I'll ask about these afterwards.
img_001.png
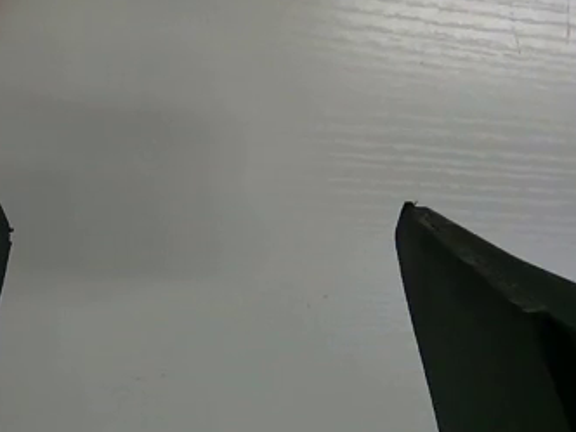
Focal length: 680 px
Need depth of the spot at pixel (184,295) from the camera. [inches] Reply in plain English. The depth of the spot at pixel (184,295) is 10.8 inches.
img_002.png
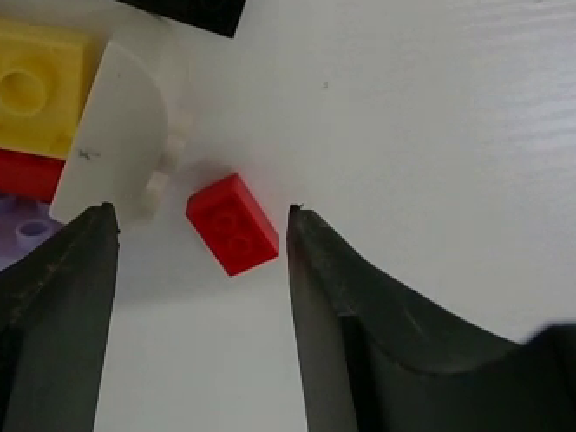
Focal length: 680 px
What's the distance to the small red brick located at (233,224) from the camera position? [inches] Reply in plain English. Along the camera's viewing axis, the small red brick located at (233,224) is 7.2 inches out.
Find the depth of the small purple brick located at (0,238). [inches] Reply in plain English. The estimated depth of the small purple brick located at (0,238) from the camera is 6.7 inches.
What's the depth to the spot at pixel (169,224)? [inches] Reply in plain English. The spot at pixel (169,224) sits 7.7 inches from the camera.
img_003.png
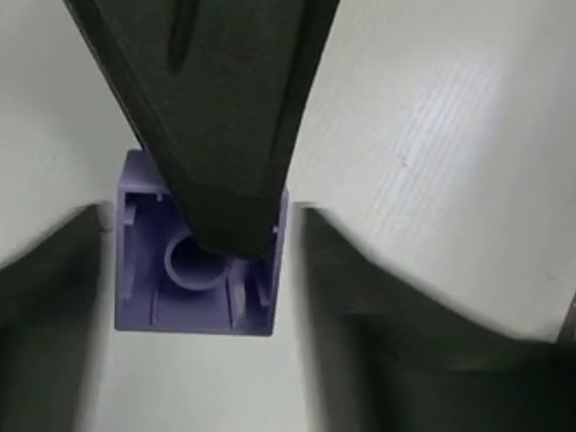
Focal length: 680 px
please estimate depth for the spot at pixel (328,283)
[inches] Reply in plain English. The depth of the spot at pixel (328,283) is 4.3 inches.
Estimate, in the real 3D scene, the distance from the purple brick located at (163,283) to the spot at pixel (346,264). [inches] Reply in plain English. In the real scene, the purple brick located at (163,283) and the spot at pixel (346,264) are separated by 1.6 inches, point to point.
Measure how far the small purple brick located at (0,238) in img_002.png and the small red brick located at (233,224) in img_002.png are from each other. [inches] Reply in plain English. From the small purple brick located at (0,238) in img_002.png to the small red brick located at (233,224) in img_002.png it is 2.4 inches.
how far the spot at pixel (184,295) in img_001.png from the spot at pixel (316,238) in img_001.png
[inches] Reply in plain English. The 3D distance between the spot at pixel (184,295) in img_001.png and the spot at pixel (316,238) in img_001.png comes to 2.3 inches.
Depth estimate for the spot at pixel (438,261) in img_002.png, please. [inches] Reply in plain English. The distance between the lens and the spot at pixel (438,261) in img_002.png is 7.8 inches.
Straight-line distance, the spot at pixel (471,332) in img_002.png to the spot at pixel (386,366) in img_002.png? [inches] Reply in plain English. The direct distance between the spot at pixel (471,332) in img_002.png and the spot at pixel (386,366) in img_002.png works out to 0.8 inches.
